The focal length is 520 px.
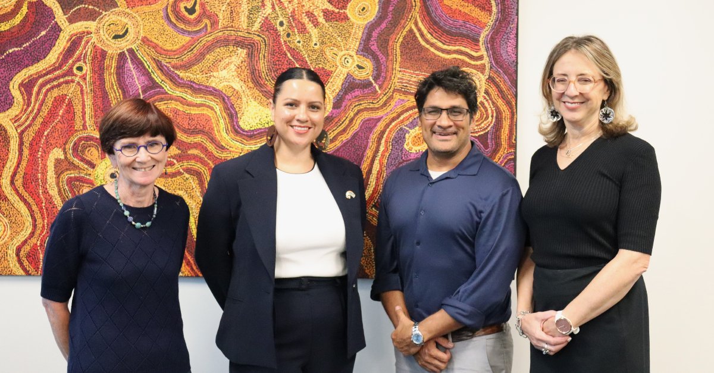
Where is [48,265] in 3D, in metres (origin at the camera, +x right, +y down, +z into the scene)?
(-0.93, 0.24, 1.56)

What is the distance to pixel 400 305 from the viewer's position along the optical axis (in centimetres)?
194

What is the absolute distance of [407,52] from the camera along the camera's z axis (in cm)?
227

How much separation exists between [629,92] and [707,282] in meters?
0.89

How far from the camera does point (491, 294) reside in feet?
5.73

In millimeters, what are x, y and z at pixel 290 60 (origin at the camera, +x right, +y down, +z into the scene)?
(-298, -567, 2332)

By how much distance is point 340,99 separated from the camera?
7.59ft

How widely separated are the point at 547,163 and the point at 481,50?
72 centimetres

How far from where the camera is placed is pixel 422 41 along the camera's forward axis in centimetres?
226

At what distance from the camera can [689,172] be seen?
2.24 metres

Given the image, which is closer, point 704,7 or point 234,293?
point 234,293

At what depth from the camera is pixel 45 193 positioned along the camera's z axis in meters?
2.44

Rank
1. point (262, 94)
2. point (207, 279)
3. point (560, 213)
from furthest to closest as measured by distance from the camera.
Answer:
point (262, 94) > point (207, 279) > point (560, 213)

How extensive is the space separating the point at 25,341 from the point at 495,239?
2298 millimetres

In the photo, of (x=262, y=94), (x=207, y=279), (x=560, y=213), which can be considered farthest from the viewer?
(x=262, y=94)

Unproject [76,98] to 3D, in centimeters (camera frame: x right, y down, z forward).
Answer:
(-131, -41, 242)

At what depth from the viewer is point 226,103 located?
7.72 ft

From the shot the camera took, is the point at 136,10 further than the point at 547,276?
Yes

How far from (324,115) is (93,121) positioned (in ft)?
3.67

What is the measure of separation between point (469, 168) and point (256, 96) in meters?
1.04

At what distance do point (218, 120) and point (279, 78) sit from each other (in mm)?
534

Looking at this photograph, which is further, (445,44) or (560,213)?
(445,44)

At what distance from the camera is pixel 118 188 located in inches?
65.6
